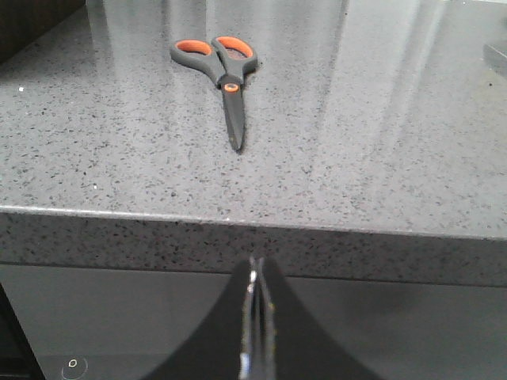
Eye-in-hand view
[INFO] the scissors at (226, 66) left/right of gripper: left
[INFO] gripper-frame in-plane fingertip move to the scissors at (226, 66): left 0.02 metres, up 0.05 metres
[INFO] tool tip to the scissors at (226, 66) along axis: 0.25 metres
